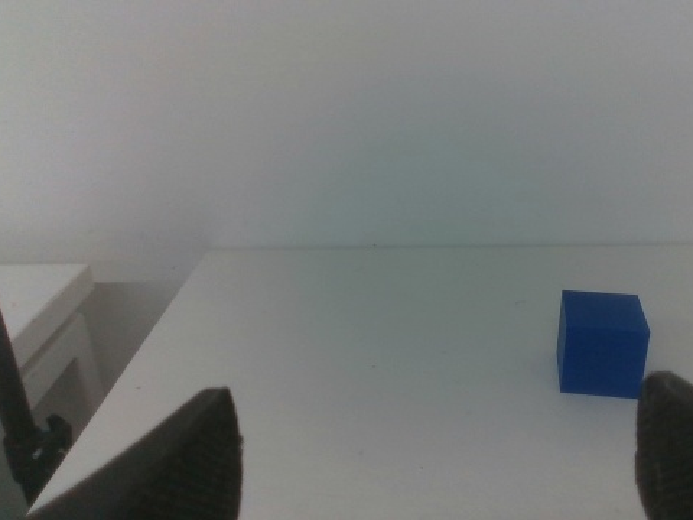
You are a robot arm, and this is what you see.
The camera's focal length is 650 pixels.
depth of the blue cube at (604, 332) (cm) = 41
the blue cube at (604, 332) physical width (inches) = 2
